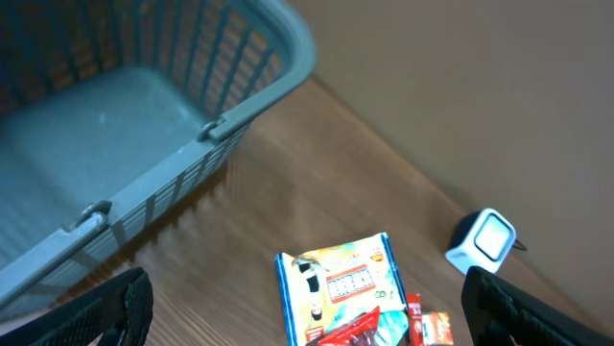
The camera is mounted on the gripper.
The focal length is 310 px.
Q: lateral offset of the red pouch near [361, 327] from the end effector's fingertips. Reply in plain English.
The left/right gap between the gripper fingers and the red pouch near [361, 327] measures 7.7 centimetres right.
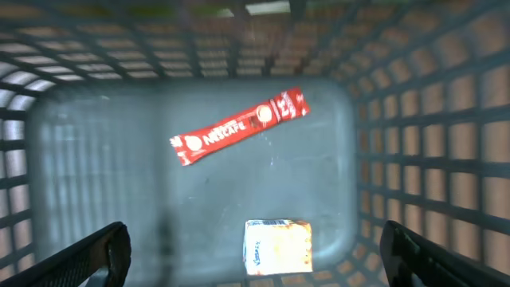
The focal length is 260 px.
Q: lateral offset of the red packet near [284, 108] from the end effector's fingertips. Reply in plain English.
The left/right gap between the gripper fingers and the red packet near [284, 108] measures 3.3 centimetres right.
